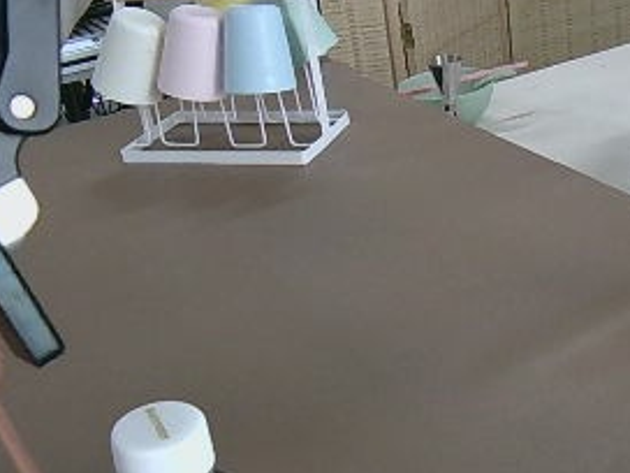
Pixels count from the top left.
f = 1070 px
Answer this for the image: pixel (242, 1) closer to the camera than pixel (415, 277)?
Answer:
no
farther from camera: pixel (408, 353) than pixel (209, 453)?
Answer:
yes
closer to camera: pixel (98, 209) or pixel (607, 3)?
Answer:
pixel (98, 209)
